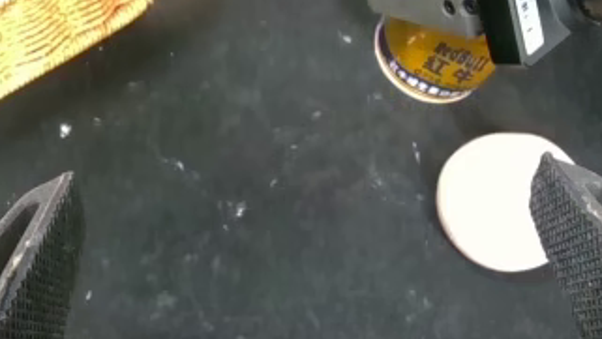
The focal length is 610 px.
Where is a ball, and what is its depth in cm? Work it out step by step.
Position in the image: (492, 205)
Opposite edges: (479, 265), (517, 133)
Apparent size = sqrt((517 - 479)^2 + (265 - 133)^2) = 137 px
Real size: about 7.0 cm
Depth = focal length * real size / apparent size = 610 * 7.0 / 137 = 31.2 cm
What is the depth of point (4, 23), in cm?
25.1
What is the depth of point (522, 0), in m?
0.226
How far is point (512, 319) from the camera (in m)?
0.299
